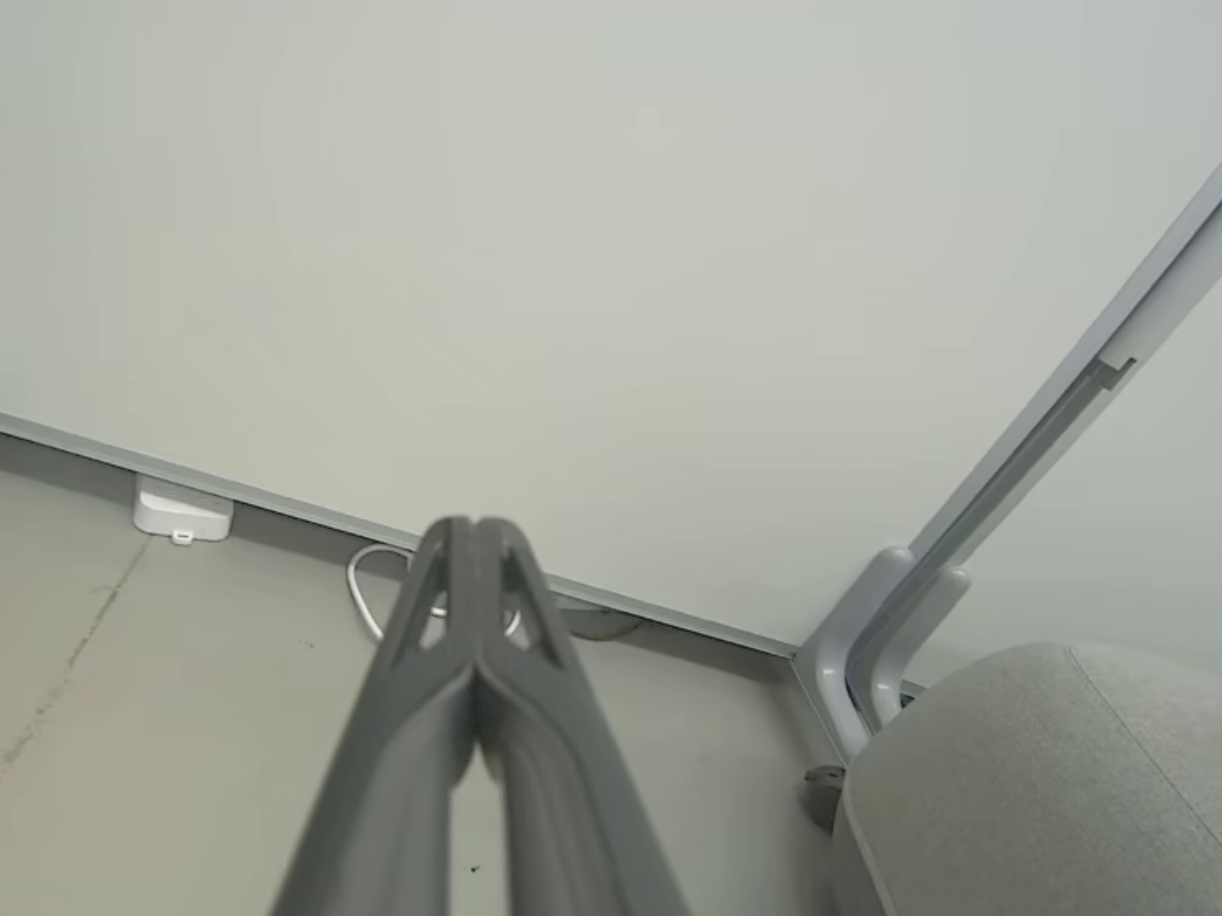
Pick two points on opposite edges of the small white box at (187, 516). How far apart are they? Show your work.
Actual size ≈ 9.2 cm
Edge pixels: (135, 501), (229, 529)
Size in the image = √((229 − 135)² + (529 − 501)²) = 98 px
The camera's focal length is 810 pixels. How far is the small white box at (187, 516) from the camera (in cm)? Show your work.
Distance from the camera = focal length × actual size ÷ size in the image = 810 × 9.2 ÷ 98 = 76.0 cm
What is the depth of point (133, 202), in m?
0.639
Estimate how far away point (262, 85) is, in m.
0.596
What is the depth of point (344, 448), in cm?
76.8
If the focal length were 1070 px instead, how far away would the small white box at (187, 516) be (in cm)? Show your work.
Distance from the camera = focal length × actual size ÷ size in the image = 1070 × 9.2 ÷ 98 = 100.4 cm
